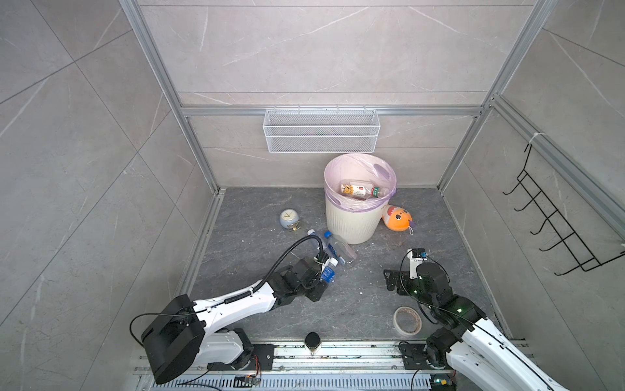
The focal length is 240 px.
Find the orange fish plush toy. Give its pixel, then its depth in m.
(399, 219), 0.986 m
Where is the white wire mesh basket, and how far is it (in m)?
(283, 134), 0.898 m
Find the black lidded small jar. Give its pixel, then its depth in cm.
(312, 340), 70.5 cm
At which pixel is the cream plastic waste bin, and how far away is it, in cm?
(359, 227), 90.6 cm
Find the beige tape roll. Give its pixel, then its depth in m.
(407, 322), 0.826 m
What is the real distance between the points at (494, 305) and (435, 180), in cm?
62.2
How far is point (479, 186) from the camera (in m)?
1.00
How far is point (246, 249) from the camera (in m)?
1.00
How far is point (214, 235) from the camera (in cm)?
105.7
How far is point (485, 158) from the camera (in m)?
0.97
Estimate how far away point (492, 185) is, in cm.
94.2
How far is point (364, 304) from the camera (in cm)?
85.8
